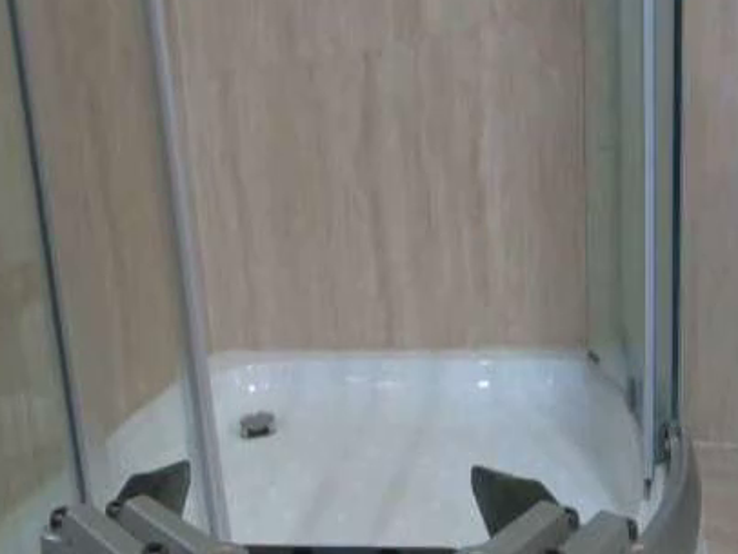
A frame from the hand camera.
What's the difference between how far the spot at (x=380, y=373) is and how far the spot at (x=655, y=505) is from the camera?
about 48.3 cm
What is the distance between the camera and the spot at (x=66, y=474)?
about 44.5 cm
in the picture how much farther away the spot at (x=348, y=433) is than the spot at (x=0, y=189)
about 59.0 cm
How far are the spot at (x=380, y=373) and the spot at (x=66, y=474) from each other?
about 76.2 cm
what is distance of the spot at (x=260, y=415) to the camera
about 108.7 cm
How far into the scene is the spot at (x=528, y=19), counting from the camera?
about 106.1 cm
Measure how far the spot at (x=528, y=19) and the spot at (x=655, y=505) are from each other.
about 64.8 cm
